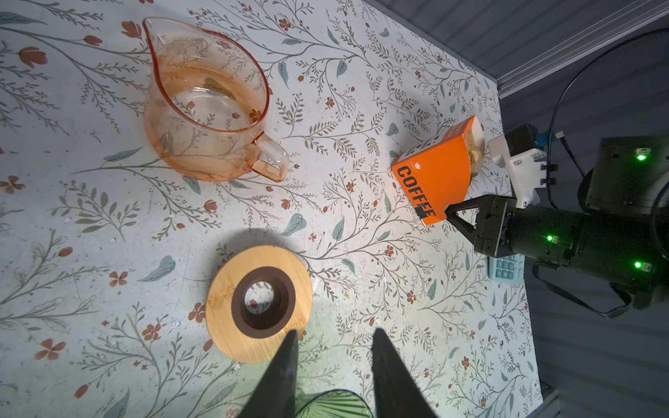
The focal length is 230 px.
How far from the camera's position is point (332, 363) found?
27.6 cm

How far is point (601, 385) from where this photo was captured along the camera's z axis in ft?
1.599

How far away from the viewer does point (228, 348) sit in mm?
202

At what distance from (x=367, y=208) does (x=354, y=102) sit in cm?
15.0

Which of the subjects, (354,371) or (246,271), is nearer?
(246,271)

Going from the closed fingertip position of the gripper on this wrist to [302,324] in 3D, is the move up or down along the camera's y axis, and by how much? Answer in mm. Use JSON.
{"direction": "down", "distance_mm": 58}

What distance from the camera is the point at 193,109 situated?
0.784ft

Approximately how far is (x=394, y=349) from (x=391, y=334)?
10.91 inches

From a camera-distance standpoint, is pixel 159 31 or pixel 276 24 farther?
pixel 276 24

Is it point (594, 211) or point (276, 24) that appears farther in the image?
point (276, 24)

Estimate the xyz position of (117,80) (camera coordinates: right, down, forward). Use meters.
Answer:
(-0.195, -0.108, 0.210)

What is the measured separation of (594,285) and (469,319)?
1.077ft

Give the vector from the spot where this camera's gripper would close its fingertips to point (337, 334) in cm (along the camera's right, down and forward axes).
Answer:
(0.4, 9.2, 19.0)

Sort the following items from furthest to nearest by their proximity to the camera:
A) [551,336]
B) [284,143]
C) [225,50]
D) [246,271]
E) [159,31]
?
[551,336], [284,143], [246,271], [225,50], [159,31]

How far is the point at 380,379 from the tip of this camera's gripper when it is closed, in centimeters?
2.3

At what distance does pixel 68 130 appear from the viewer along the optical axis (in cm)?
19.0

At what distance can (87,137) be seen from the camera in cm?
19.5

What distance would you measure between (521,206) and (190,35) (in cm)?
35.8

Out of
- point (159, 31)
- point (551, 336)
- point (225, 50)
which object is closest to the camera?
point (159, 31)

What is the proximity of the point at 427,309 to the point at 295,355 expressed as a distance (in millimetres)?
340

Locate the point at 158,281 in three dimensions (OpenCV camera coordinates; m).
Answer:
(-0.154, 0.059, 0.205)

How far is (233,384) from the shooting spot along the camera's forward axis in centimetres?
22.3

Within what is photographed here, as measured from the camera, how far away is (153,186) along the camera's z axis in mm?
213

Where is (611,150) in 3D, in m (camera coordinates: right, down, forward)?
(0.240, -0.048, 0.203)

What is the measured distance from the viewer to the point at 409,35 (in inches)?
17.54

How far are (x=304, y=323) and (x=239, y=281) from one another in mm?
77

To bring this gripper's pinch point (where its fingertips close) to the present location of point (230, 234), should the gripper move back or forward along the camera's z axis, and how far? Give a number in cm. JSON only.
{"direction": "forward", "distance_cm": 14.6}
